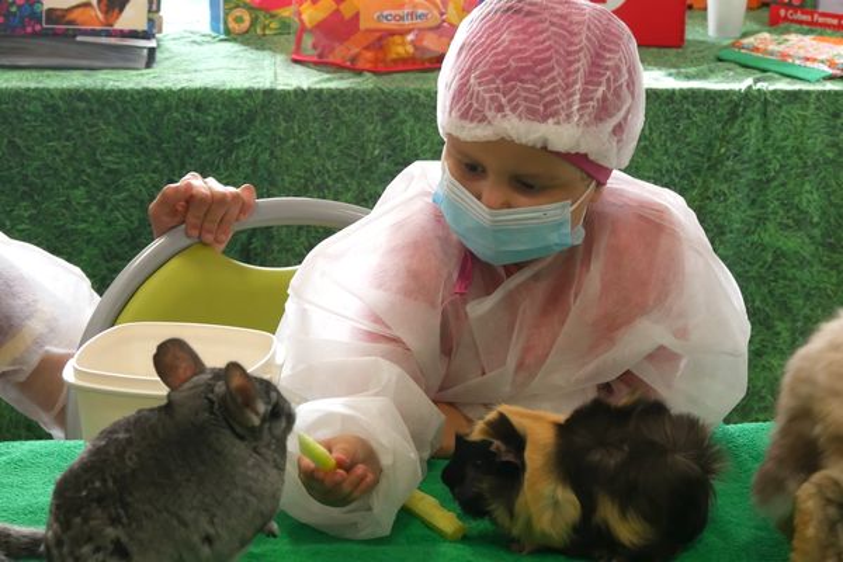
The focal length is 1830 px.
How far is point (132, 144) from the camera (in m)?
2.338
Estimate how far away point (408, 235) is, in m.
1.639
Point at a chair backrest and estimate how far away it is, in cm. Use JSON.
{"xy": [207, 278], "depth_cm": 178.8}
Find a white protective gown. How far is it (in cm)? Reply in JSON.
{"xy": [498, 330], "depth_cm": 163.4}
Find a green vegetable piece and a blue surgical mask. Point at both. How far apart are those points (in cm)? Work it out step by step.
Green vegetable piece: at (434, 516), depth ≈ 141.4 cm
Blue surgical mask: at (507, 225), depth ≈ 159.5 cm
Difference in the image plane ≈ 23.9 cm
Depth difference = 159.5 - 141.4 = 18.1 cm
Total distance = sqrt(difference in the image plane^2 + depth difference^2) = sqrt(23.9^2 + 18.1^2) = 30.0 cm
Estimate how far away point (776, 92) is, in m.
2.387
